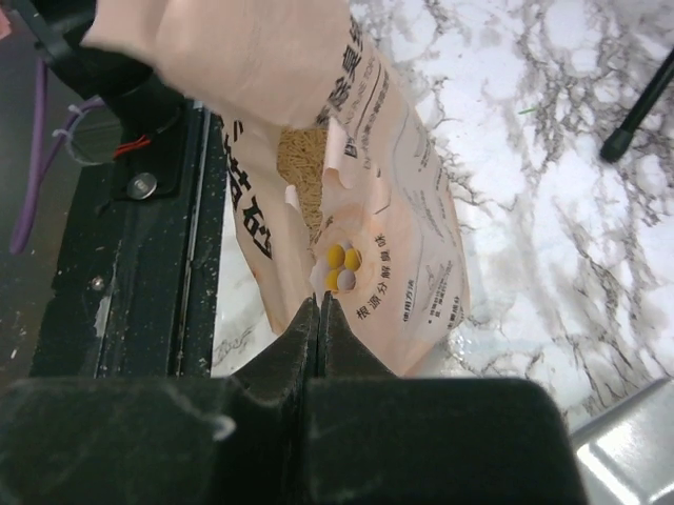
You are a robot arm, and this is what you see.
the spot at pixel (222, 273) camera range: 35.6 cm.
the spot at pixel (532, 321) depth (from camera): 30.2 cm.
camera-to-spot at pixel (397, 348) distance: 18.6 cm.
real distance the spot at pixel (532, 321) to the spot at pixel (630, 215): 12.2 cm.
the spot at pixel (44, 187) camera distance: 42.4 cm.
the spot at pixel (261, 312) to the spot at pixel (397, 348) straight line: 17.5 cm.
